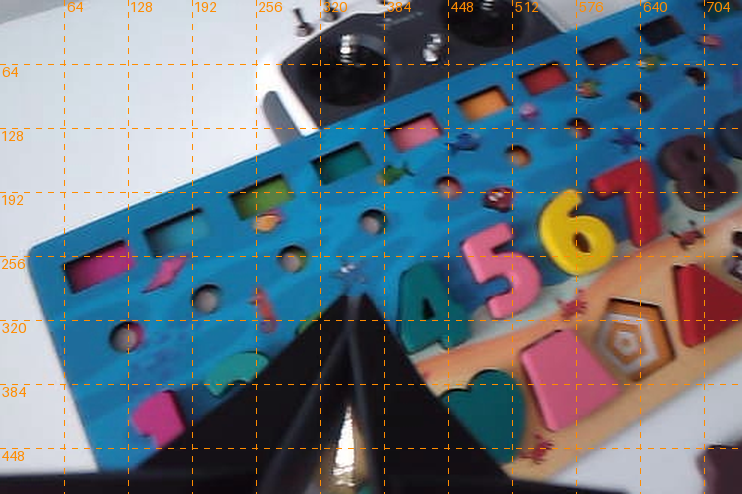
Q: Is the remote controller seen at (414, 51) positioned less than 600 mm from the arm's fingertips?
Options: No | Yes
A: Yes
